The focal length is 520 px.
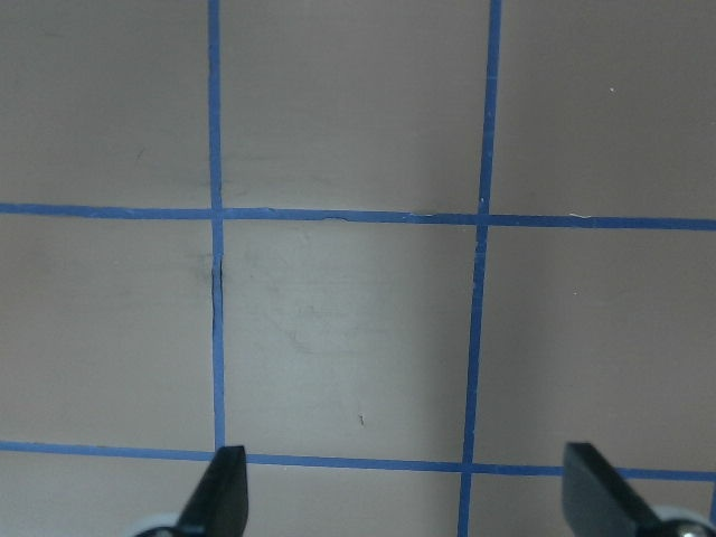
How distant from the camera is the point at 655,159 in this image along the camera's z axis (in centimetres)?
44.8

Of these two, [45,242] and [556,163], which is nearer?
[556,163]

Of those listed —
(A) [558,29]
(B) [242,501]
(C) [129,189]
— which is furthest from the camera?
(C) [129,189]

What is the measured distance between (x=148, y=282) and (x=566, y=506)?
1.409ft

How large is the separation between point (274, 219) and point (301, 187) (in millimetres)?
38

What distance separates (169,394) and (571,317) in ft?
1.263

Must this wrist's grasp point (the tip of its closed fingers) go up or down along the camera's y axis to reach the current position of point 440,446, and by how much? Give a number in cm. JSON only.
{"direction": "down", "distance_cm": 11.3}

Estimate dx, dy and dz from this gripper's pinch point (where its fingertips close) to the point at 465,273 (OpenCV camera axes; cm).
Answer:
(8.2, -5.3, 30.9)

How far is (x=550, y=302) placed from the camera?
47.0 centimetres

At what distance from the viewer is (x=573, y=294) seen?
0.468 meters

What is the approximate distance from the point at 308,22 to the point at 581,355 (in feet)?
1.257

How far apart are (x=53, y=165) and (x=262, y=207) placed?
7.69 inches

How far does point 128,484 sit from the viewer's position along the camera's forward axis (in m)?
0.516

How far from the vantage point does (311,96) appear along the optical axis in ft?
1.483

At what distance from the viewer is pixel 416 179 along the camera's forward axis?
459 millimetres

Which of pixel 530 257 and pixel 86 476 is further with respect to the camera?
pixel 86 476

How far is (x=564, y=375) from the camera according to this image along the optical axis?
48.0 cm

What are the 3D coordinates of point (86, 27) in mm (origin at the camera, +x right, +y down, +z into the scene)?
(-242, -210, 451)

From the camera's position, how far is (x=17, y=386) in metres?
0.505

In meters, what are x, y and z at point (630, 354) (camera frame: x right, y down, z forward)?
(0.245, 0.079, 0.474)

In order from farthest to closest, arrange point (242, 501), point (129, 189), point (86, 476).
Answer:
point (86, 476), point (129, 189), point (242, 501)

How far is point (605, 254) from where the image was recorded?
462 mm

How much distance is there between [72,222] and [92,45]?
158 millimetres

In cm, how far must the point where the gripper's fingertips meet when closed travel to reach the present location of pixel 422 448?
35.8

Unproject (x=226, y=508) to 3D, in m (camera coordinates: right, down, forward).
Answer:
(-0.033, 0.059, 0.126)

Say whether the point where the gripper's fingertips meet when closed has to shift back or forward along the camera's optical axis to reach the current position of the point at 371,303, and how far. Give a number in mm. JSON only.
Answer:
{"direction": "forward", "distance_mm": 317}
